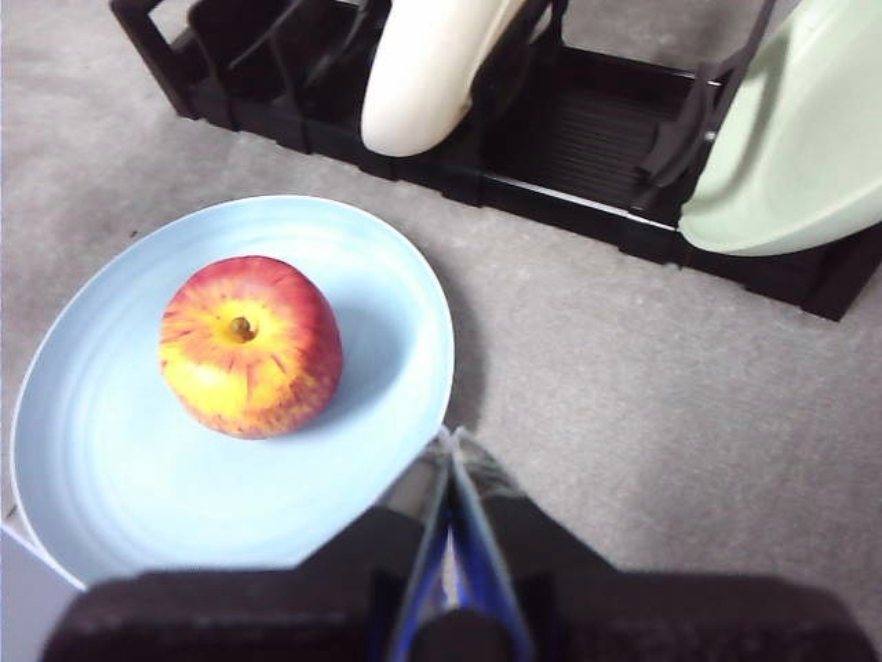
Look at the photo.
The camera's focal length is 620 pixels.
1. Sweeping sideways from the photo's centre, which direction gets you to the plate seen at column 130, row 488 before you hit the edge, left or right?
Left
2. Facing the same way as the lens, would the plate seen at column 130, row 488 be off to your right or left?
Left
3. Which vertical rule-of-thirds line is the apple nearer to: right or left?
Left
